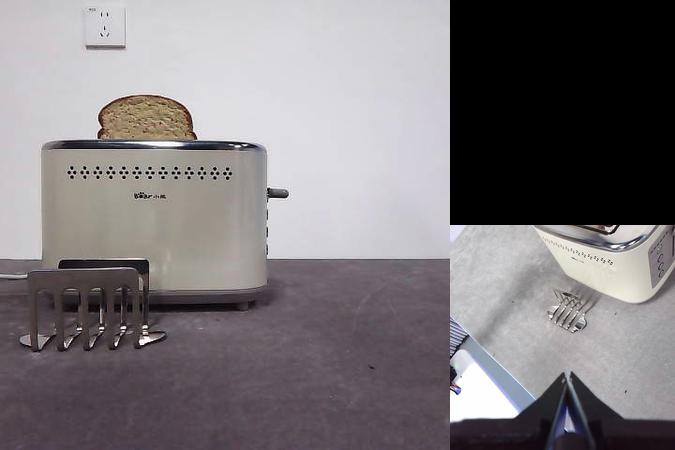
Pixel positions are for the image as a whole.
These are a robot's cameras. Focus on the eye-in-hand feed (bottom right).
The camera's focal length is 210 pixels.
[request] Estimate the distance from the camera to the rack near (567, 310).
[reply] ~51.0 cm
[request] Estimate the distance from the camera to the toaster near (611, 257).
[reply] ~31.9 cm
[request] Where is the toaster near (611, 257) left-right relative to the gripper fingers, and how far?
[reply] Right 6.5 cm
